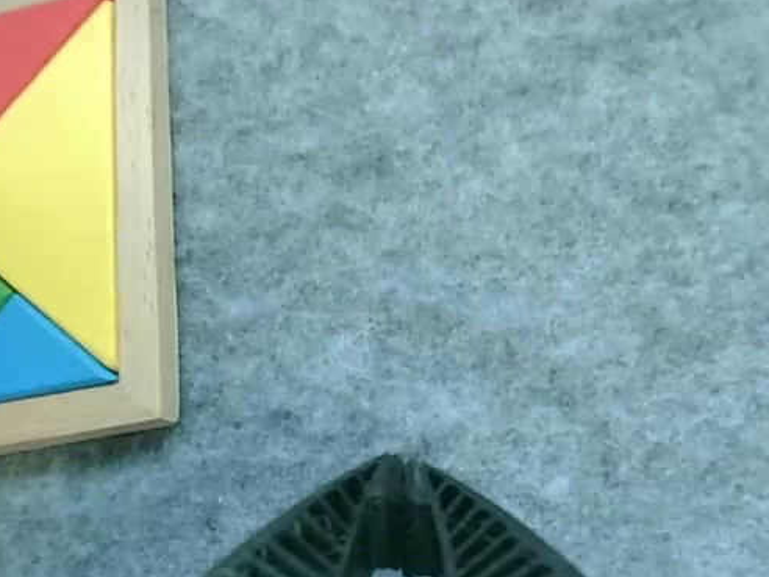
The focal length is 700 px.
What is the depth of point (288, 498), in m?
0.15
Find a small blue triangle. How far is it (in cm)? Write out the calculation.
Position in the image: (22, 357)
Endpoints: (8, 302), (24, 397)
Span in pixels = √((24 − 8)² + (397 − 302)²) = 96 px
Actual span ≈ 2.2 cm
Distance = focal length × actual span / span in pixels = 700 × 2.2 / 96 = 16.0 cm
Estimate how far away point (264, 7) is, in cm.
17.8
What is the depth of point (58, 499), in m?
0.15
